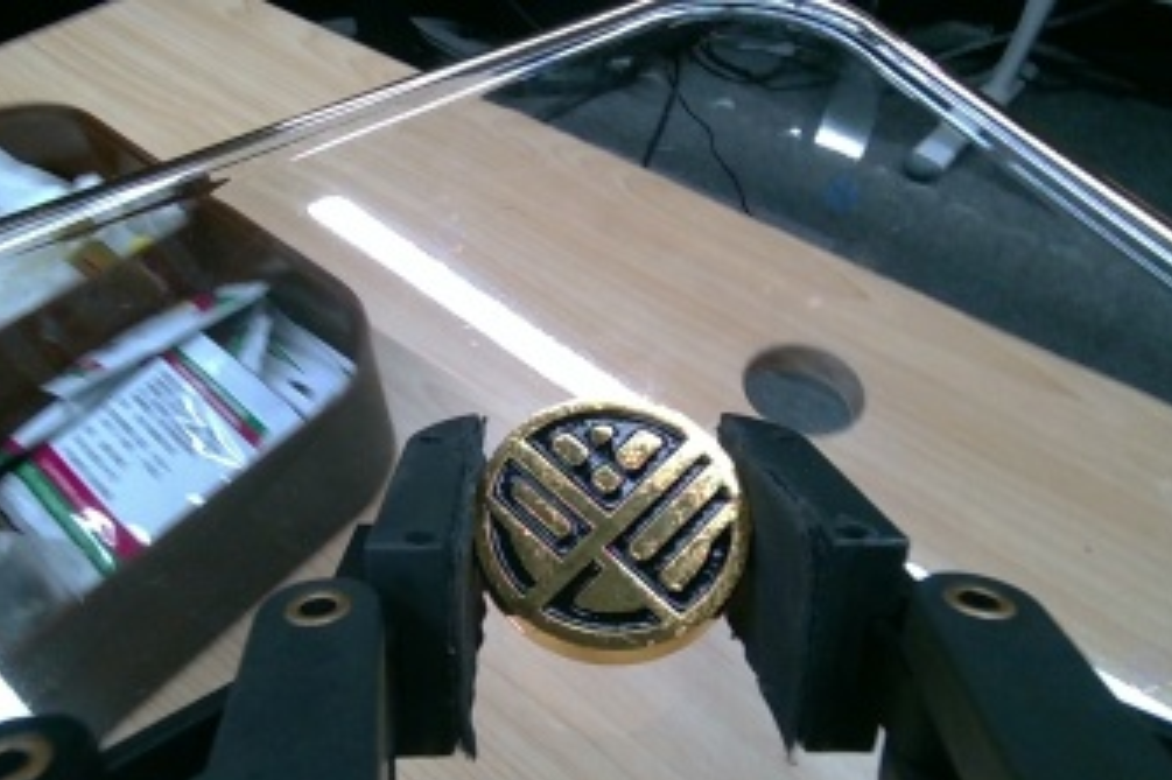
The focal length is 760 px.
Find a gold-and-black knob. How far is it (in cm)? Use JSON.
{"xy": [610, 529], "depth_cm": 7.9}
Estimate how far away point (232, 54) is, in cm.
49.6
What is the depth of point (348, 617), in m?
0.065
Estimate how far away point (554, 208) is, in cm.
39.4
